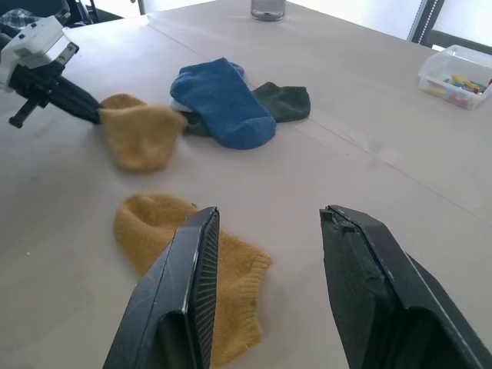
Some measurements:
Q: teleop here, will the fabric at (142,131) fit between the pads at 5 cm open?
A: no
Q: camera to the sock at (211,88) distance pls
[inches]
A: ~15.0 in
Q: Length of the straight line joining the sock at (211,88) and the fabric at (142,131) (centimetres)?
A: ~10.5 cm
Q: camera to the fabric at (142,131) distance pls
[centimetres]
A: ~33.8 cm
